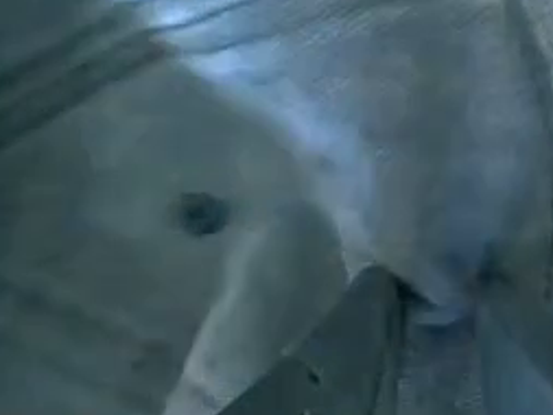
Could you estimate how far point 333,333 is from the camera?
0.082 m

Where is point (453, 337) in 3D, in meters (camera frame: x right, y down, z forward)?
(0.026, 0.019, 0.102)

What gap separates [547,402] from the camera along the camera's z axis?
0.232ft

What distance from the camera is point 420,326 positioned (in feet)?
0.336

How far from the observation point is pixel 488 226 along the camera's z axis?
10.3 cm

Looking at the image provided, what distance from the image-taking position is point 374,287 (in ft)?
0.318

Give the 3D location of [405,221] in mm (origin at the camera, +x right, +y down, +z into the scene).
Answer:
(19, 2, 103)

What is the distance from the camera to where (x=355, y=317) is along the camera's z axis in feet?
0.284

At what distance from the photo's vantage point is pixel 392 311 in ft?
0.300

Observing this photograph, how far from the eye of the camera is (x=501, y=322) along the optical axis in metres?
0.086

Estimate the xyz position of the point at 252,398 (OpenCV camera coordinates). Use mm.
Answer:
(-2, 18, 68)

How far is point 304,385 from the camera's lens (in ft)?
0.229
